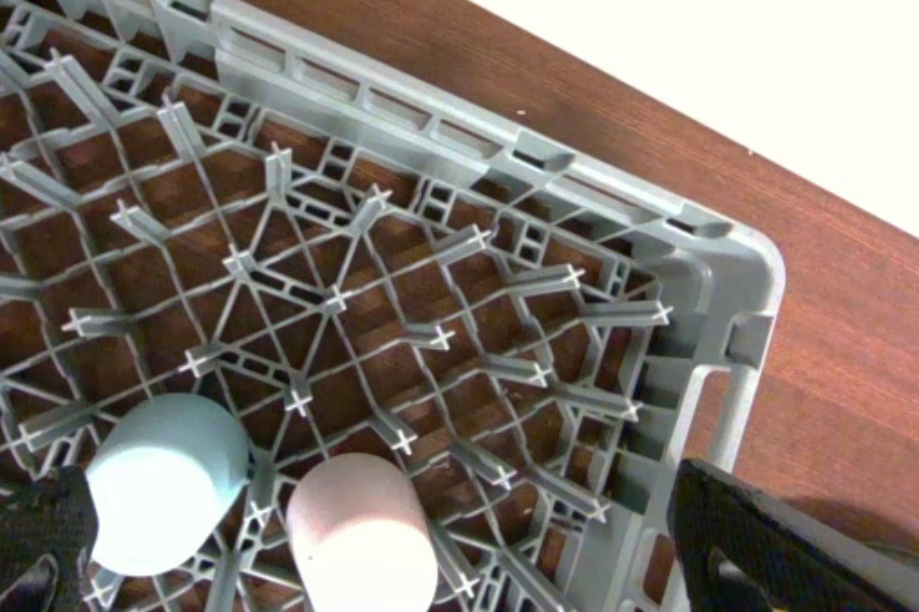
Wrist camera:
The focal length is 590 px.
Prompt: In image pixel coordinates, with x growing rightward, does the pink cup at pixel (357, 531) have a smaller x value than the blue cup at pixel (169, 482)?
Response: No

Prompt: Shove the blue cup at pixel (169, 482) toward the pink cup at pixel (357, 531): does it go right or left in this picture?
Response: Right

